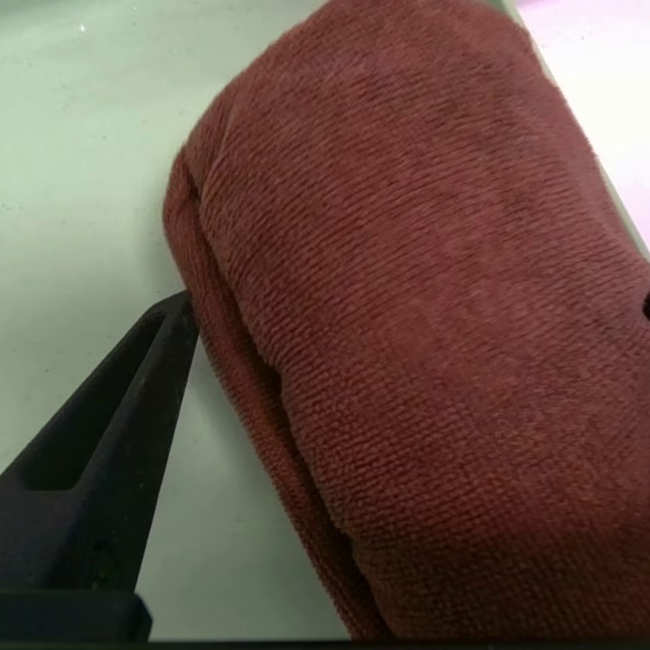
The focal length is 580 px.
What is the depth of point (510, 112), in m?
0.098
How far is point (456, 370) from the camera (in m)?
0.086
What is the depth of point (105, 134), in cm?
15.4
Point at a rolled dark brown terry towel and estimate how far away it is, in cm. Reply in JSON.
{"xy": [425, 344], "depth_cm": 8.7}
